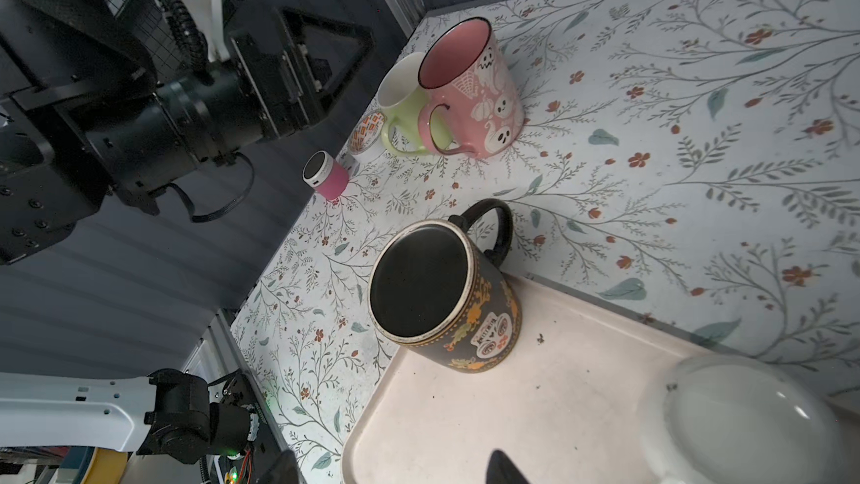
The real-world width of the pink mug located at (466, 83) is close to 102 mm.
Checking the tray located at (549, 407) against the pink mug located at (466, 83), the farther from the camera turns out to be the pink mug.
The camera sees the black mug located at (444, 301) at a depth of 246 mm.
